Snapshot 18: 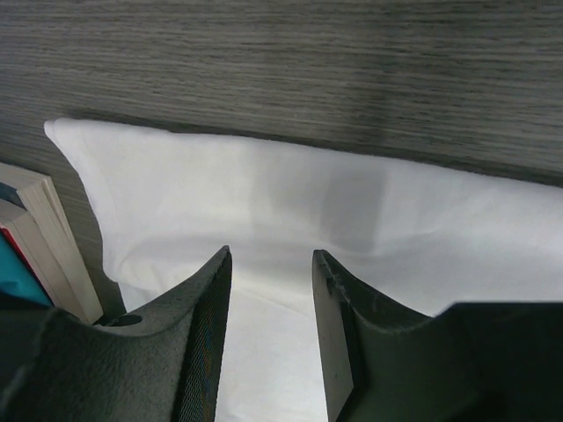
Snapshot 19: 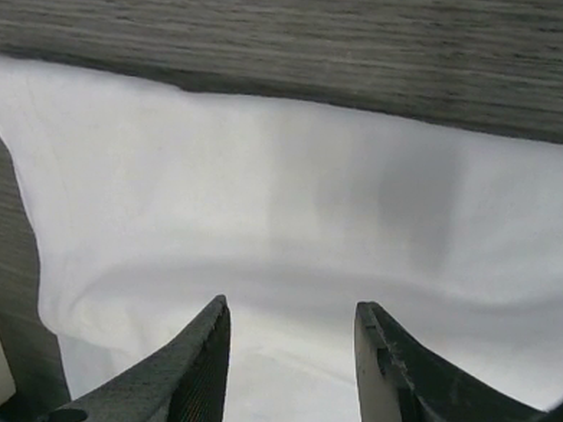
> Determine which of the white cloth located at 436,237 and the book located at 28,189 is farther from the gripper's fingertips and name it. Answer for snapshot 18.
the book
